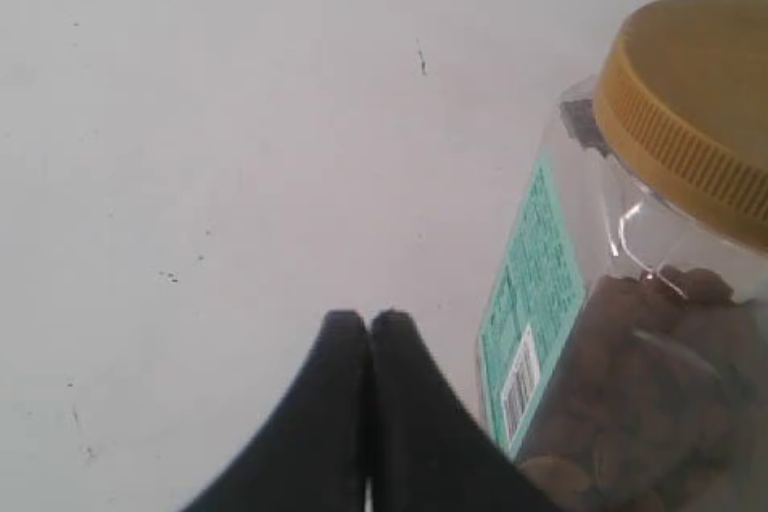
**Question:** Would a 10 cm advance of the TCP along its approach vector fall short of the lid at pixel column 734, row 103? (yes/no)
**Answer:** No.

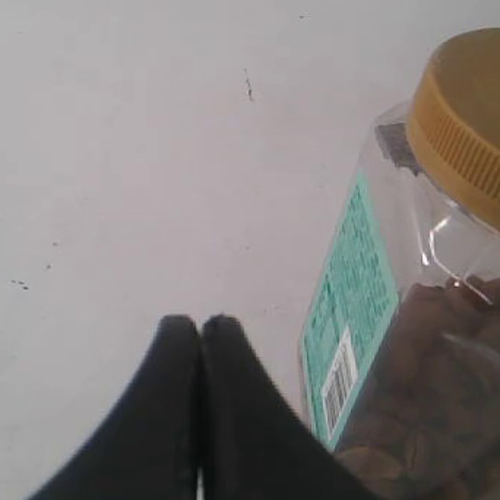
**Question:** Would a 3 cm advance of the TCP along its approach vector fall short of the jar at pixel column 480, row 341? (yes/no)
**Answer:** Yes.

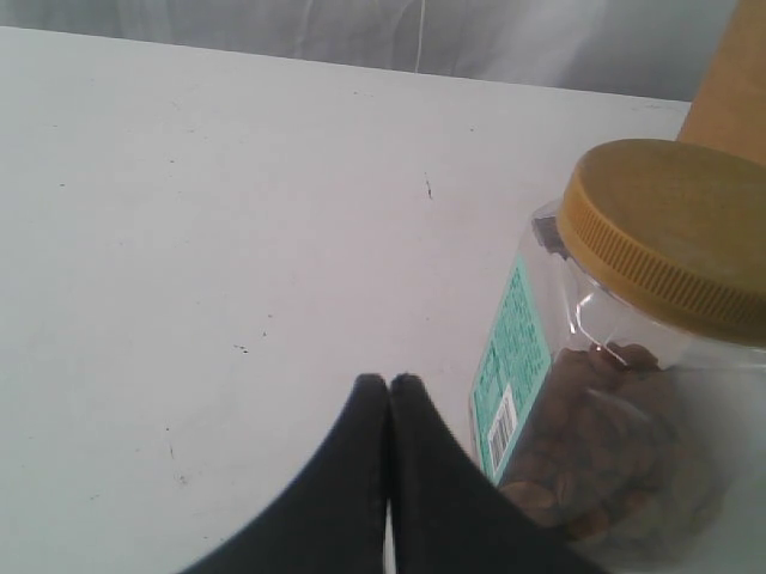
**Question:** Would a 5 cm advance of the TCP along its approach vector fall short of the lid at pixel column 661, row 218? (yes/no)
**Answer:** Yes.

